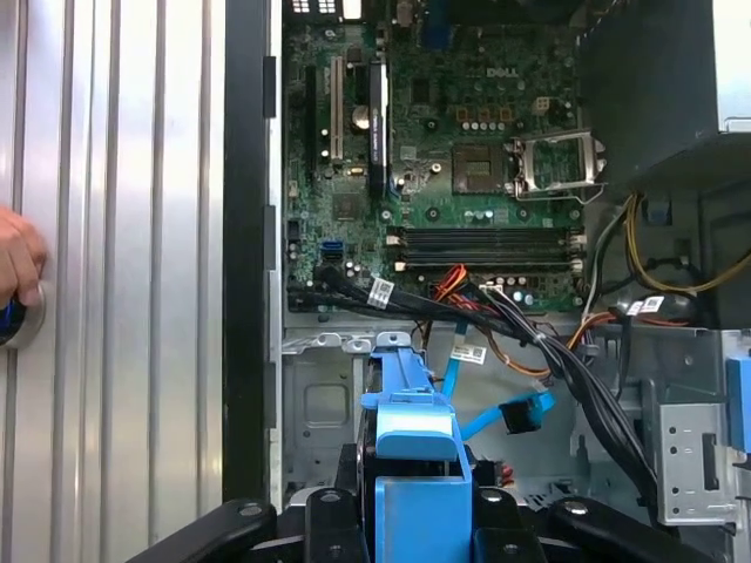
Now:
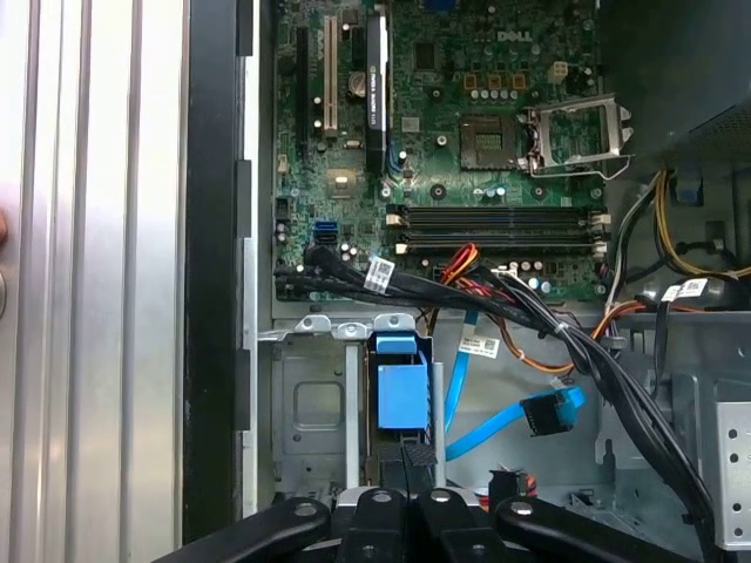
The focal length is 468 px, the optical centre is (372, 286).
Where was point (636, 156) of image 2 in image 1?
[609, 184]
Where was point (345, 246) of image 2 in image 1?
[350, 264]
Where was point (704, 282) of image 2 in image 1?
[661, 299]
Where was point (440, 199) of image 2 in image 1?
[435, 221]
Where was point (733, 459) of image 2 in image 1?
[673, 451]
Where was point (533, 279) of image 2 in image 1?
[517, 293]
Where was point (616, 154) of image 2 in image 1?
[591, 182]
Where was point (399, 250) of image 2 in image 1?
[398, 267]
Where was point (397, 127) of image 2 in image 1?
[396, 155]
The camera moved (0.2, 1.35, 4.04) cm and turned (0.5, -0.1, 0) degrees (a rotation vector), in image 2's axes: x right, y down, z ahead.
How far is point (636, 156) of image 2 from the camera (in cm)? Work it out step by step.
In image 1: (609, 184)
Lens distortion: small
Without the rotation = (609, 184) rotated by (-0.5, 0.1, 0) degrees = (610, 188)
Disparity in y = 188 − 156 = 32 px
Pixels from centre = 188 − 286 = -98 px
Depth = (focal length × move down − pixels from centre × move ahead) / disparity = (468 × 1.35 − (-98) × 4.04) / 32 = (631.8 − (-395.92)) / 32 = 1027.72 / 32 = 32.1 cm
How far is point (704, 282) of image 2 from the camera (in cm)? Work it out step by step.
In image 1: (661, 299)
Lens distortion: small
Without the rotation = (661, 299) rotated by (-0.5, 0.1, 0) degrees = (662, 303)
Disparity in x = 662 − 704 = -42 px
Pixels from centre = 662 − 372 = 290 px
Depth = (focal length × move right − pixels from centre × move ahead) / disparity = (468 × 0.2 − 290 × 4.04) / (-42) = (93.6 − 1171.6) / (-42) = -1078 / (-42) = 25.7 cm
